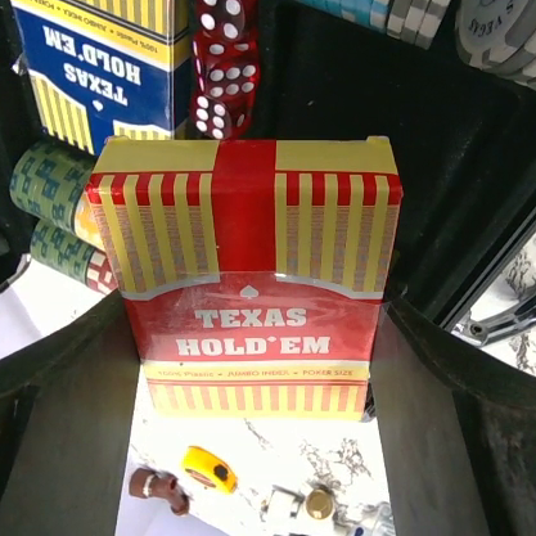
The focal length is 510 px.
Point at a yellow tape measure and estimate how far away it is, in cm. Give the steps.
Location: (203, 465)
Edge pixels: (186, 454), (236, 488)
Span in pixels = √((236 − 186)² + (488 − 454)²) = 60 px
Physical span ≈ 6.8 cm
Distance = focal length × physical span / span in pixels = 510 × 6.8 / 60 = 57.8 cm
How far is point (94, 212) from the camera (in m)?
0.107
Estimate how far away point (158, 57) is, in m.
0.161
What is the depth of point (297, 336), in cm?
13.1
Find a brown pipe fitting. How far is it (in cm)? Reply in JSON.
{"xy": [145, 485], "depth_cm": 70.8}
